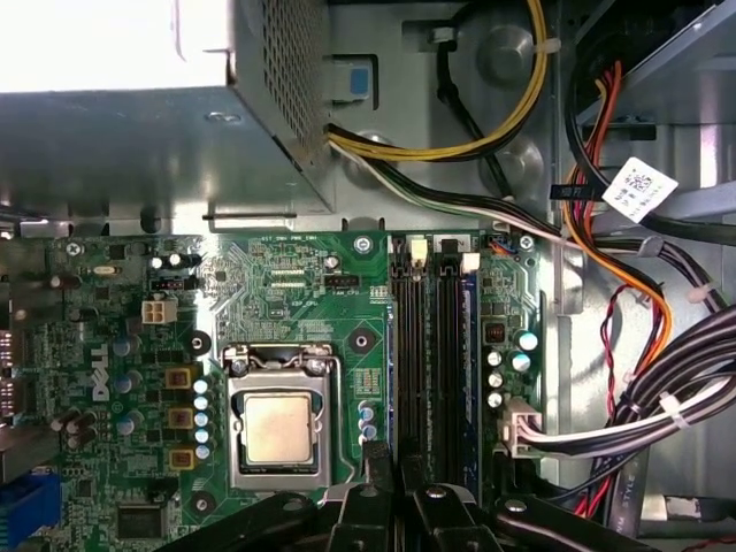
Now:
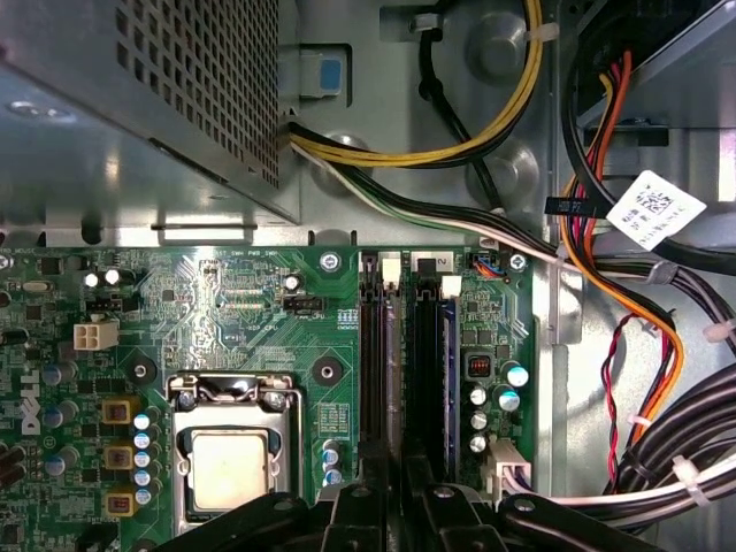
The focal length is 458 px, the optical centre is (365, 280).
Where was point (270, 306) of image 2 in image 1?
[311, 284]
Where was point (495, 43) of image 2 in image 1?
[502, 51]
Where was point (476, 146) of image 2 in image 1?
[490, 142]
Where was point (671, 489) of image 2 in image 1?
[658, 418]
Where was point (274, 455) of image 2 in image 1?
[316, 414]
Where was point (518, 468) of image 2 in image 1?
[530, 417]
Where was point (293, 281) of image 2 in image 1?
[334, 260]
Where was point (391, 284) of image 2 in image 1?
[419, 262]
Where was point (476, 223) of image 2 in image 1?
[490, 209]
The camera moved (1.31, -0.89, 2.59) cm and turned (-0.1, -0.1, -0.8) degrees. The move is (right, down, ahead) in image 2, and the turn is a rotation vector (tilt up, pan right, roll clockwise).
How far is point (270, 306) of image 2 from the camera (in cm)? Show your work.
Same point in image 1: (311, 284)
Lens distortion: small
Without the rotation = (311, 284) rotated by (0.1, 0.1, 0.8) degrees = (312, 282)
Parallax in x = 312 - 270 = 42 px
Pixels from centre = 312 - 365 = -53 px
Depth = (focal length · move right - pixels from centre · move ahead) / parallax = (458 · 1.31 - (-53) · 2.59) / 42 = (599.98 - (-137.27)) / 42 = 737.25 / 42 = 17.6 cm
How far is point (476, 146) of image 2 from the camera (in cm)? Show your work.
Same point in image 1: (490, 142)
Lens distortion: small
Without the rotation = (490, 142) rotated by (0.1, 0.1, 0.8) degrees = (493, 143)
Parallax in x = 493 - 476 = 17 px
Pixels from centre = 493 - 365 = 128 px
Depth = (focal length · move right - pixels from centre · move ahead) / parallax = (458 · 1.31 - 128 · 2.59) / 17 = (599.98 - 331.52) / 17 = 268.46 / 17 = 15.8 cm
